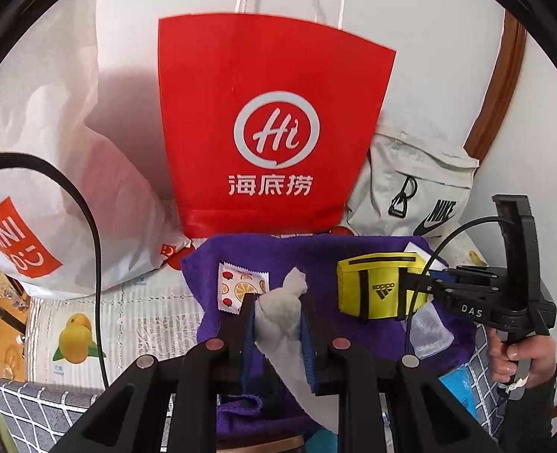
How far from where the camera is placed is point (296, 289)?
12.2 centimetres

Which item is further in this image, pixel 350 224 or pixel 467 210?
pixel 467 210

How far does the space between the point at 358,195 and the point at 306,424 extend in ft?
0.982

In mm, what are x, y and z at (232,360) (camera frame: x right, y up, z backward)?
(-16, -48, -71)

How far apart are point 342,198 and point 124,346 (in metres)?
0.328

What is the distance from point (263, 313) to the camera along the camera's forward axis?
4.25 inches

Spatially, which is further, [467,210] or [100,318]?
[467,210]

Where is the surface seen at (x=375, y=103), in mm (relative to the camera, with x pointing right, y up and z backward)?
(106, 136, -209)

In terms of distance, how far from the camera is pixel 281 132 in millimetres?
216

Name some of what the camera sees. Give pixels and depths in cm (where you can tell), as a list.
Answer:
- fuzzy purple towel (317, 258): 29.5 cm
- flat wet-wipe packet (241, 287)
- white plastic bag (56, 140)
- pale cloth bag (410, 192): 30.0 cm
- crumpled white tissue (282, 318): 10.8 cm
- stiff red paper bag (272, 125): 20.8 cm

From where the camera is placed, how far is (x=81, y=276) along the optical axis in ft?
0.530

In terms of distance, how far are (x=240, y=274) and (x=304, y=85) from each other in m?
0.212

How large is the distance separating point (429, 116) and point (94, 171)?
57.8 centimetres

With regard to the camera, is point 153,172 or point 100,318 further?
point 153,172

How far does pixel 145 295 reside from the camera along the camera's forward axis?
0.232 metres

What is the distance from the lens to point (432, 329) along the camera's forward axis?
236 mm

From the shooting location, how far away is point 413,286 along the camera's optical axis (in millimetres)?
209

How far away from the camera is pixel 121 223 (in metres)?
0.187
